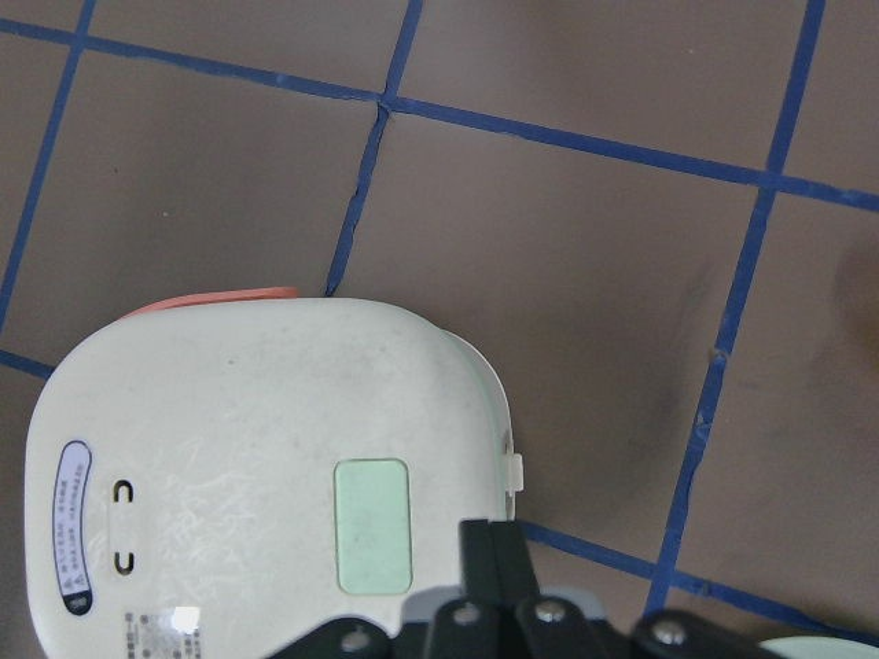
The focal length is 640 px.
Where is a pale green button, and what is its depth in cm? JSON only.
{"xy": [374, 536], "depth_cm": 21.3}
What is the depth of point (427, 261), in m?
0.41
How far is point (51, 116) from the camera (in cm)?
47.2
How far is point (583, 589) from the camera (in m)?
0.38
